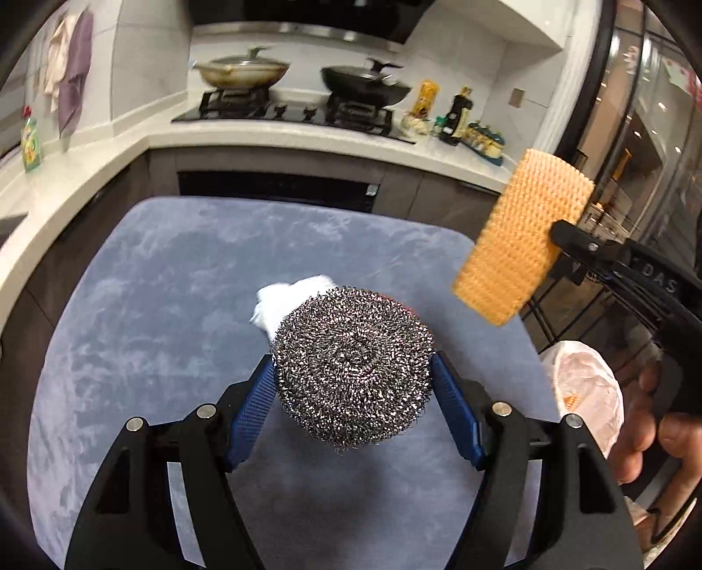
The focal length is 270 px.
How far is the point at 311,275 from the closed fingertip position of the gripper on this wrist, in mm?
230

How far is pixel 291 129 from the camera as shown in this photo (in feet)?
1.97

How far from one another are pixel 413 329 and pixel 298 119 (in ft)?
2.52

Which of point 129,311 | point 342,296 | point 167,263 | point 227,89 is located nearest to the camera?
point 342,296

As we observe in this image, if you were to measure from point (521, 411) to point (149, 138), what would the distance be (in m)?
0.96

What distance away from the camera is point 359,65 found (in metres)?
0.88

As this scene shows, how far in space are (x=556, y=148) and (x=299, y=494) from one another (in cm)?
121.3

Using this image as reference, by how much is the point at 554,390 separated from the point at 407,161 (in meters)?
0.65

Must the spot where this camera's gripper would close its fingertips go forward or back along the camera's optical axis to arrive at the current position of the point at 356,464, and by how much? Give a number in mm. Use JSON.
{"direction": "forward", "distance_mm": 67}

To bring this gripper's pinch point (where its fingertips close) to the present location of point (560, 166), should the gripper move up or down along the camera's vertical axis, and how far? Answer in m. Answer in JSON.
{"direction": "up", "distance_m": 0.122}

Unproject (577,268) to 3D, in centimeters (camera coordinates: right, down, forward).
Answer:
(228.3, -16.7, 203.7)

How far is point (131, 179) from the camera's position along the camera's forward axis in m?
0.47

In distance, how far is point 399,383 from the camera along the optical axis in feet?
0.36

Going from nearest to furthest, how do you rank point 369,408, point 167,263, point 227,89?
point 369,408
point 167,263
point 227,89

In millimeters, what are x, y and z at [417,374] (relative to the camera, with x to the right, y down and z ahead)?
(29, 40, 113)

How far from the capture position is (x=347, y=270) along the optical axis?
0.37 m

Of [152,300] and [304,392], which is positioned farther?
[152,300]

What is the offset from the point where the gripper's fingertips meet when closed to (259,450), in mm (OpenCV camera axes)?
(-77, 105, 57)

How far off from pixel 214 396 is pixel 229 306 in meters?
0.11

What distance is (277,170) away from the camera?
663mm

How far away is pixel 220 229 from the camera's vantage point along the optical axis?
0.37 meters

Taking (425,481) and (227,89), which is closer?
(425,481)

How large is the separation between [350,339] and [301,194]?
27.03 inches

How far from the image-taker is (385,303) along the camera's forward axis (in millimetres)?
136

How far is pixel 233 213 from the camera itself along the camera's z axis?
40.3 cm

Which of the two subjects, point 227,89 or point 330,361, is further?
point 227,89

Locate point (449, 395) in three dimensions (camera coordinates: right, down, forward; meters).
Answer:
(0.036, 0.041, 0.089)
